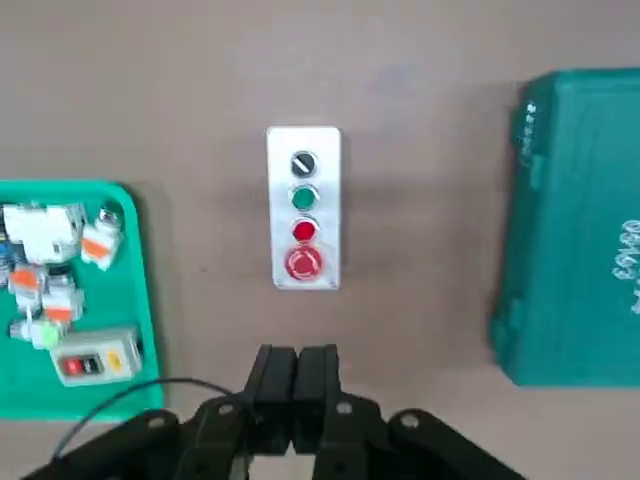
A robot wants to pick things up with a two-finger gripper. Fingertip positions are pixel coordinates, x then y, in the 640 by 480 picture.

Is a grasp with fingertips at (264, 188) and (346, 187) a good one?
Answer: Yes

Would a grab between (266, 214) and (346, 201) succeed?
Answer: Yes

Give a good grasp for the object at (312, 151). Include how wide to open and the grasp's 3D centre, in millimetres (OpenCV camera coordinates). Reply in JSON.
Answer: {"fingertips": [[264, 208], [347, 208]], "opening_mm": 90, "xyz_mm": [-18, -38, 417]}

